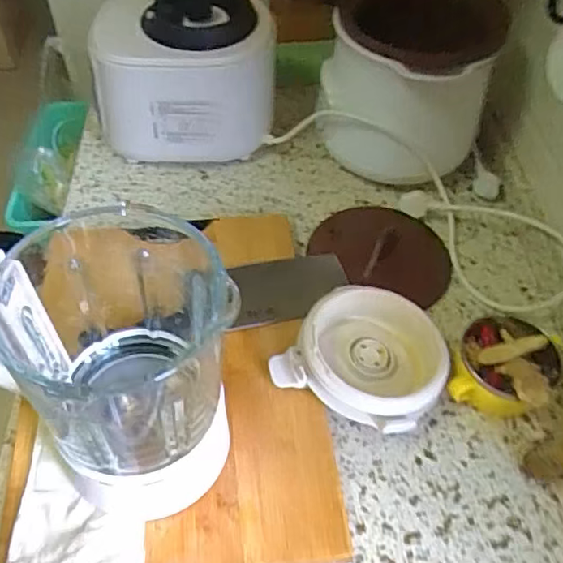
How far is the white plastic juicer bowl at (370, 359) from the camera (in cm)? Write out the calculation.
Edge pixels: (300, 325), (443, 390)
True size ≈ 15.7 cm
Apparent size = √((443 - 300)² + (390 - 325)²) = 157 px
Focal length ≈ 570 px
Depth = focal length · true size / apparent size = 570 · 15.7 / 157 = 57.0 cm
